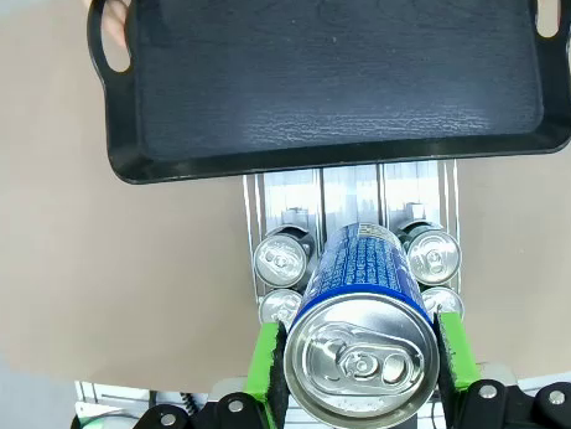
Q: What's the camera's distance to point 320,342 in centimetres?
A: 13.6 cm
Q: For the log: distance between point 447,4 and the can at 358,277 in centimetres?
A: 28.8 cm
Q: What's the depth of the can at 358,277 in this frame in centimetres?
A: 15.4 cm
